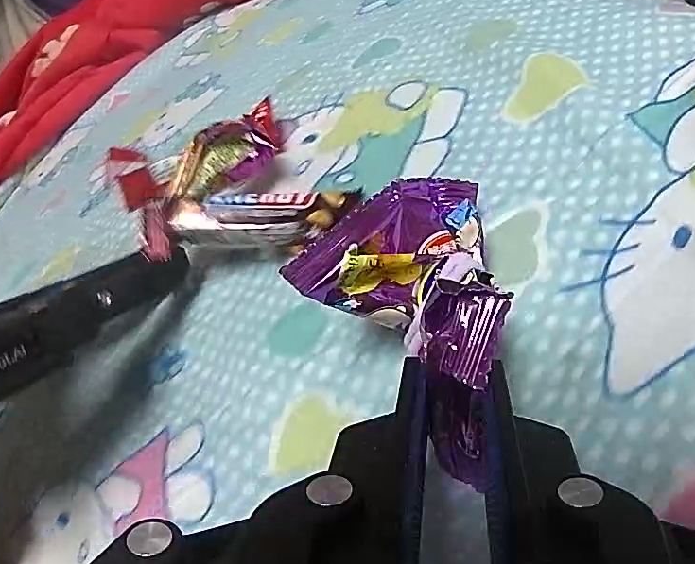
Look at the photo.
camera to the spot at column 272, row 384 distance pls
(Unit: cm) About 17.6 cm.
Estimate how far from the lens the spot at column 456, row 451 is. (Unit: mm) About 118 mm.
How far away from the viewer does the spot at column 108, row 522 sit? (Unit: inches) About 6.8 in.
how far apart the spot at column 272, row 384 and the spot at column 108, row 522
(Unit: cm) About 7.8 cm.
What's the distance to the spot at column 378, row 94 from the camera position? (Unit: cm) About 25.1 cm.
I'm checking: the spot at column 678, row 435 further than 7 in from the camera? Nope.
